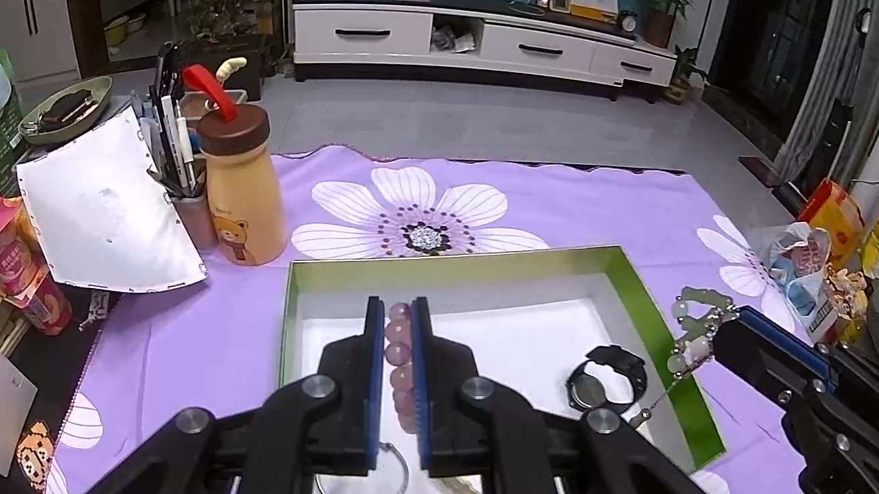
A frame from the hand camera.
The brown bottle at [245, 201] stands 13.8 centimetres high.
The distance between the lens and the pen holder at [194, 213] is 34.3 centimetres.
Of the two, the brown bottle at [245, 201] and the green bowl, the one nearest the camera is the brown bottle.
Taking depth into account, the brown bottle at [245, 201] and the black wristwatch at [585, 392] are 32.1 centimetres apart.
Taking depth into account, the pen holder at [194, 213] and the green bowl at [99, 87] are 24.2 centimetres apart.
